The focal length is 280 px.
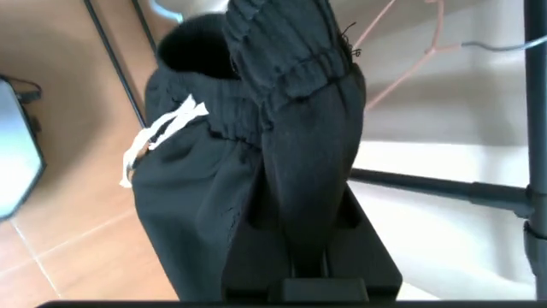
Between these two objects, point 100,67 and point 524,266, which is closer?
point 524,266

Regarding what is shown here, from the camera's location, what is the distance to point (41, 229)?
985mm

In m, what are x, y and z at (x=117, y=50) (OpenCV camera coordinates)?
(-0.590, -0.400, 1.040)

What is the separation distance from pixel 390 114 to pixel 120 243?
44.79 inches

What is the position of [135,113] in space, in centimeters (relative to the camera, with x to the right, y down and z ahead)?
(-54.9, -16.7, 110.2)

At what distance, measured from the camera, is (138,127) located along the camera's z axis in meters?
1.112

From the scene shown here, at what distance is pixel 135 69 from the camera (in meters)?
1.083

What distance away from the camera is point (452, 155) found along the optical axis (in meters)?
0.456

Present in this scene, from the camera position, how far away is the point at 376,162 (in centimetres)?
59.6

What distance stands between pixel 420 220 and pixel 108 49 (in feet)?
3.788

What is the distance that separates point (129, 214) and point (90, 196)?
0.163 meters

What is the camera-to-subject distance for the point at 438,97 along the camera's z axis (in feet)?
1.477

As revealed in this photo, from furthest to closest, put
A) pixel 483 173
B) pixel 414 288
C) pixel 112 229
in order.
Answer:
pixel 112 229, pixel 414 288, pixel 483 173

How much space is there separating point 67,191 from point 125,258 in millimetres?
363

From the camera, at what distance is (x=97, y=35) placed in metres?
0.999

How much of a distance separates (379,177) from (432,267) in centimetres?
35.9

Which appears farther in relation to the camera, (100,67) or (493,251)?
(100,67)

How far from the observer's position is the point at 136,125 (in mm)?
1105

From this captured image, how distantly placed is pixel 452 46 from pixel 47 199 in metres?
1.266

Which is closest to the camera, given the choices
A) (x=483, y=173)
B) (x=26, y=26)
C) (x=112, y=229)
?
(x=483, y=173)

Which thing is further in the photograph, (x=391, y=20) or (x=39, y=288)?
(x=39, y=288)

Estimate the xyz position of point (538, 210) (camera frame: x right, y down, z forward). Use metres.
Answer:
(0.233, 0.048, 0.238)

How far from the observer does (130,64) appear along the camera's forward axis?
3.510 feet
